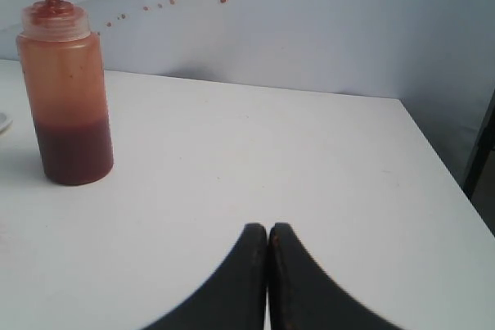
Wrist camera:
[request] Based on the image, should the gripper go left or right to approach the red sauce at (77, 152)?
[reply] Left
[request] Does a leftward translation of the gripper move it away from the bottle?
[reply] No
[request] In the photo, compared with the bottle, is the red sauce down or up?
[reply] Down
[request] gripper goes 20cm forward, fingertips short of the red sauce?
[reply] Yes
